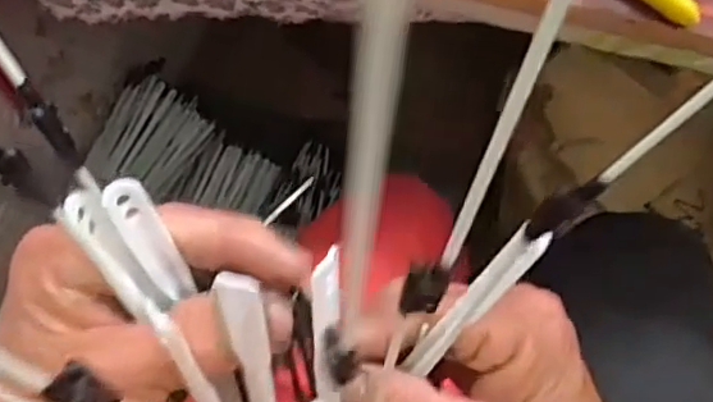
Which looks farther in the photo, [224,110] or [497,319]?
[224,110]

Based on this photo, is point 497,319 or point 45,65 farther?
point 45,65

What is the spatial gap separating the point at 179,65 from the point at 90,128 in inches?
7.59

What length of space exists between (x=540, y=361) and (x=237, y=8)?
44.0cm

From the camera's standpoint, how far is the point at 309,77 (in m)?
1.162

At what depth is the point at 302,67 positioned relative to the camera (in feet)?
3.801

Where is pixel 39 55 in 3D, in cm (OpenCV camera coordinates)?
(-34.8, -16.1, 83.7)

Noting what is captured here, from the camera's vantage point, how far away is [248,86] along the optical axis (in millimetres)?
1166

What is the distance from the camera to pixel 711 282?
53.8cm

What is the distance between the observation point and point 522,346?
251 millimetres

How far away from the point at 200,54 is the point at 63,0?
1.752 ft

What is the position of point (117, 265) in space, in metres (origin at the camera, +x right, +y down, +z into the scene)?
(-0.072, 0.019, 0.234)

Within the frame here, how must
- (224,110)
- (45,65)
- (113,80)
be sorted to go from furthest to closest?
1. (224,110)
2. (113,80)
3. (45,65)

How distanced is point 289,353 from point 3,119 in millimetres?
713

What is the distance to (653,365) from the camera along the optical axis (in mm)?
473

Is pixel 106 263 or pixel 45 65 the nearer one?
pixel 106 263

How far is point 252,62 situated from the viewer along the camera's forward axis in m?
1.152

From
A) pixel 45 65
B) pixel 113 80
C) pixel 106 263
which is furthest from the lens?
pixel 113 80

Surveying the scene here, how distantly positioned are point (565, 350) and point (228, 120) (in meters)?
0.987

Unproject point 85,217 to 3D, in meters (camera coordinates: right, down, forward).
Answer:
(-0.078, 0.004, 0.222)

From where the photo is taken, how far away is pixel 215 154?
3.425ft

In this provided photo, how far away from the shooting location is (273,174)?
1.037 metres

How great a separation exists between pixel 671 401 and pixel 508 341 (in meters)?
0.277
